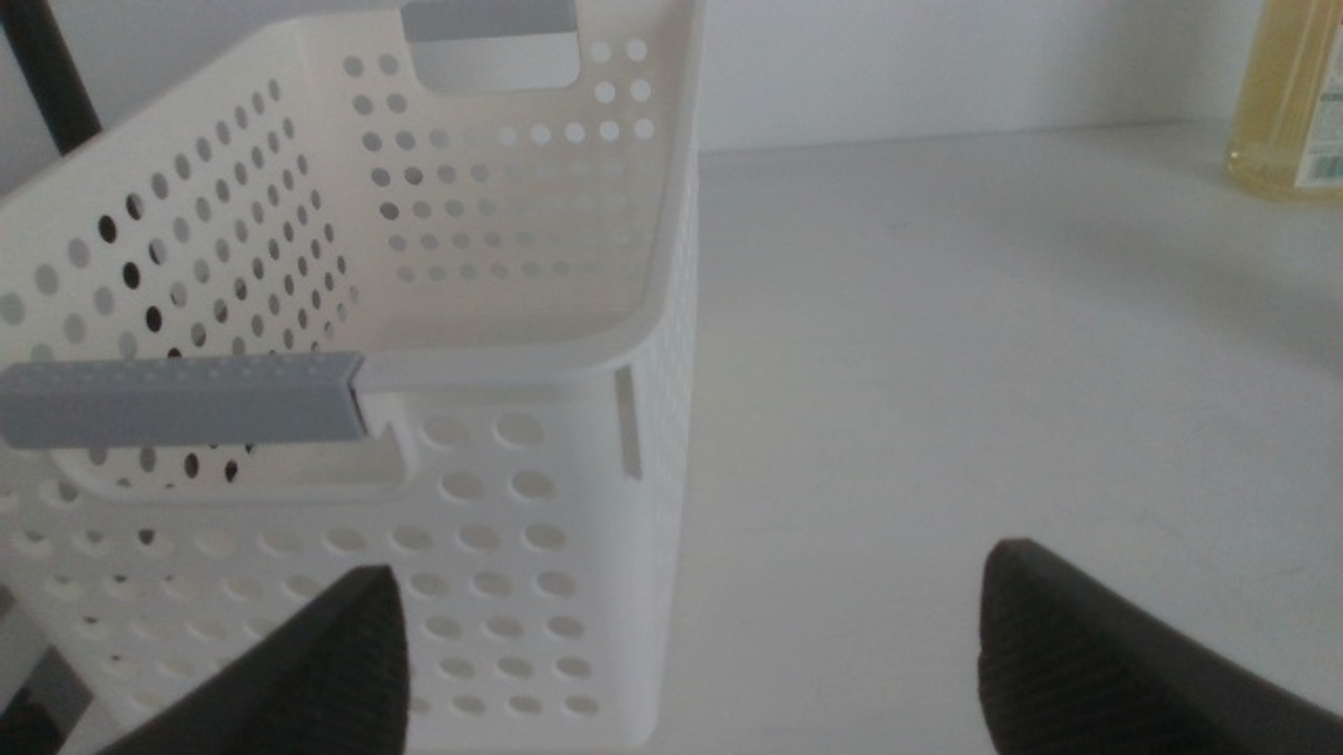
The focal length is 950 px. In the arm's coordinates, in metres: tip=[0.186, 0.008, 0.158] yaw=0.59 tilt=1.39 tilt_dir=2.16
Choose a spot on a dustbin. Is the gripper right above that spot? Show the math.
Dustbin: at (420, 315)
Going straight down, the gripper lands: below the image
Error right in the image ≈ -0.128 m
Error up in the image ≈ 0.316 m
Image right, in the arm's axes = (cos(yaw), sin(yaw)) = (cos(0.59), sin(0.59)) = (0.831, 0.556)
Image up, in the arm's axes = (-sin(yaw), cos(yaw)) = (-0.556, 0.831)
Move = error right × image right + error up × image up = -0.128 × (0.831, 0.556) + 0.316 × (-0.556, 0.831) = (-0.282, 0.191) m
Target = tip + move = (0.186, 0.008) + (-0.282, 0.191) = (-0.096, 0.199) m
Distance to move = √((-0.282)² + 0.191²) = 0.341 m
Lined up (within 0.02 m)? 0.341 ≥ 0.02, so no
